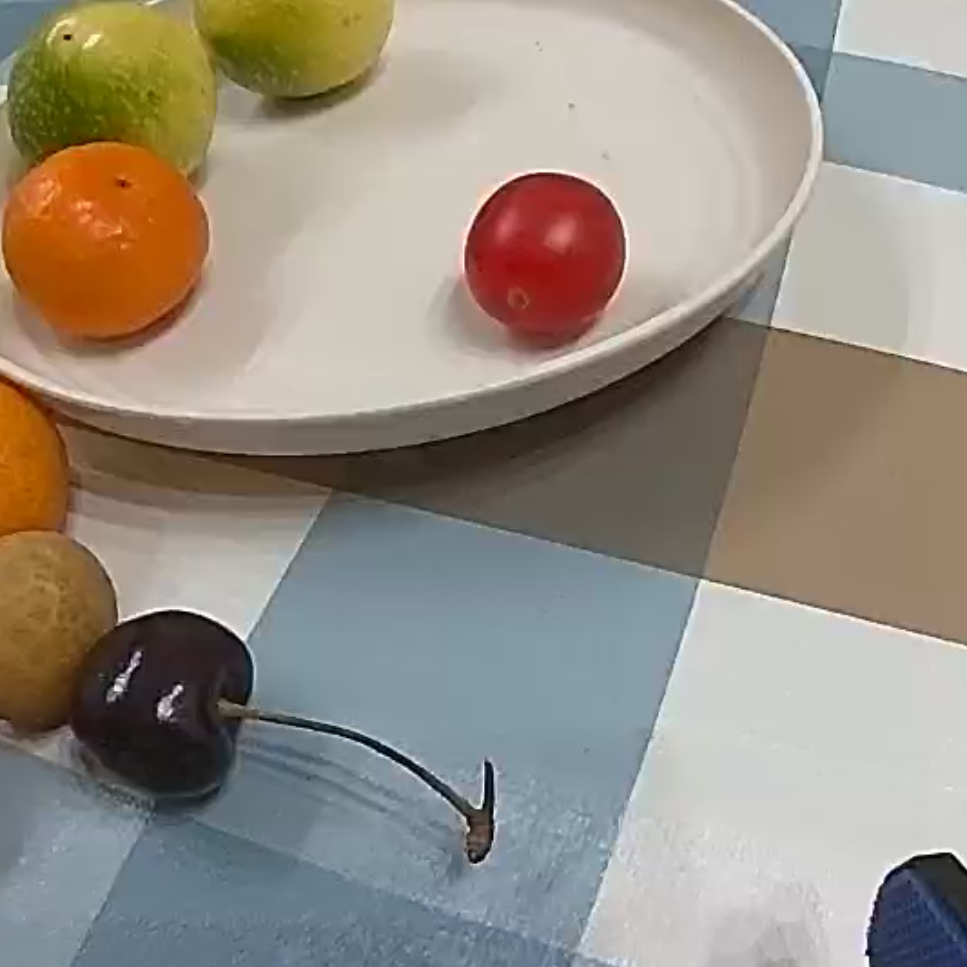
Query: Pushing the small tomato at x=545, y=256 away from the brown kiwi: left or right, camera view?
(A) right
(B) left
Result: (A)
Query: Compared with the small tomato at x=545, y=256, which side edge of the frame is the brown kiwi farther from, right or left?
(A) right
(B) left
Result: (A)
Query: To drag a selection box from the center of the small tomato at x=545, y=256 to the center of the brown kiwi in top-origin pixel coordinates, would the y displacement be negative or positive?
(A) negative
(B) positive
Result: (B)
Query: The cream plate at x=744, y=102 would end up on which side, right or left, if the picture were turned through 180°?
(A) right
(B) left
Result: (B)
